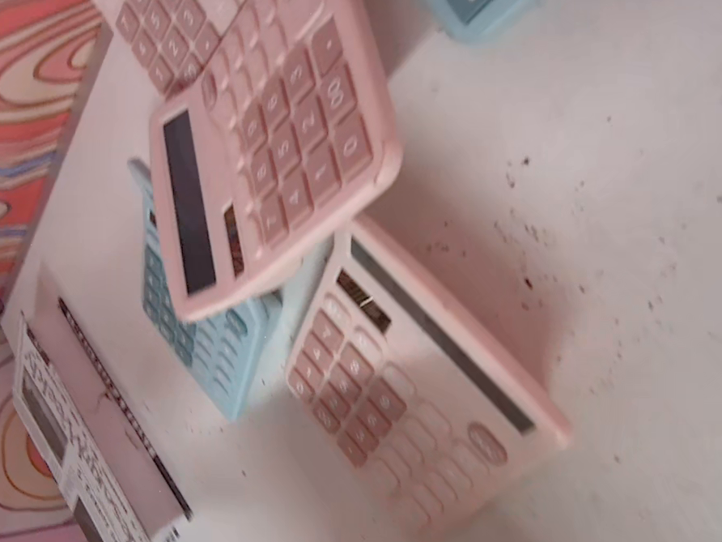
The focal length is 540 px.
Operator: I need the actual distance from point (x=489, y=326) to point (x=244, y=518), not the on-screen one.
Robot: About 28.6 cm
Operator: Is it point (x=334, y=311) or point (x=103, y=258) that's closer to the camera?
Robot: Point (x=334, y=311)
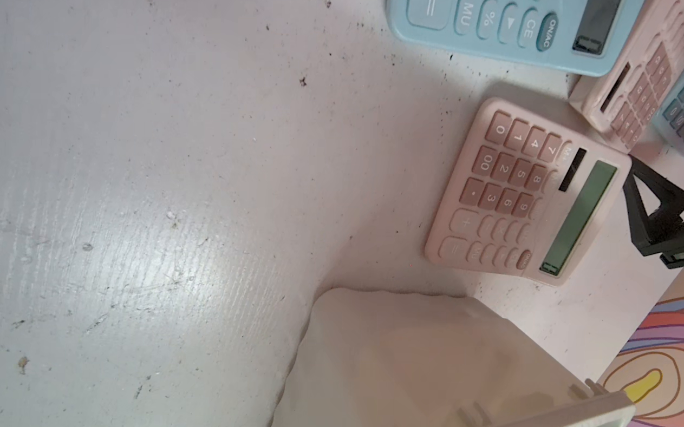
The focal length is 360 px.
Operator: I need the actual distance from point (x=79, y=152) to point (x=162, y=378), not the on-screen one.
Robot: About 13.4 cm
